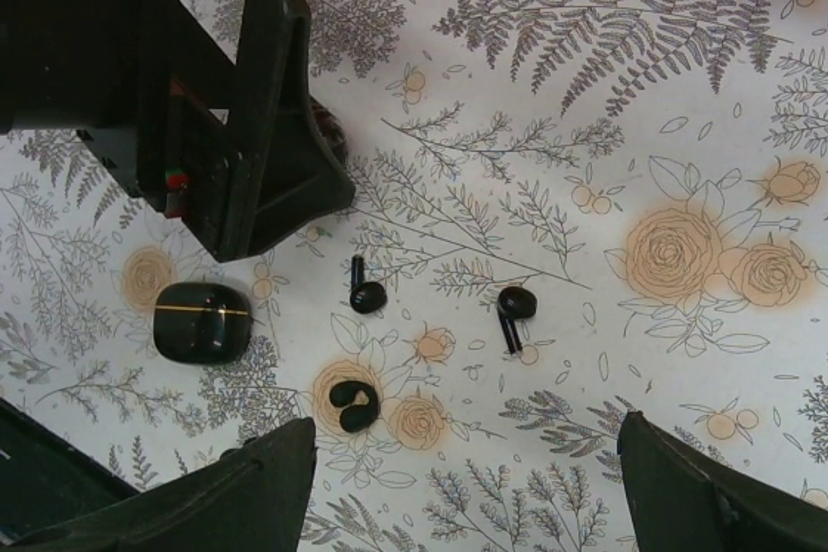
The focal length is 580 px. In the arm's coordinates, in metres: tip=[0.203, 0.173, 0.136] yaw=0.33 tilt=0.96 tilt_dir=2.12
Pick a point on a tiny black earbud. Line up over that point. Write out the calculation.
Tiny black earbud: at (517, 301)
Going straight down, the gripper lands at: (551, 411)
Error right in the image: about -0.014 m
Error up in the image: about 0.049 m
Image right, in the arm's axes = (cos(yaw), sin(yaw)) = (cos(0.33), sin(0.33)) = (0.946, 0.324)
Image up, in the arm's axes = (-sin(yaw), cos(yaw)) = (-0.324, 0.946)
Move = error right * image right + error up * image up = -0.014 * (0.946, 0.324) + 0.049 * (-0.324, 0.946) = (-0.029, 0.042) m
Goal = tip + move = (0.203, 0.173) + (-0.029, 0.042) = (0.174, 0.215) m
Length of the move = sqrt((-0.029)^2 + 0.042^2) = 0.051 m
Lined up already (within 0.02 m)? 0.051 >= 0.02, so no
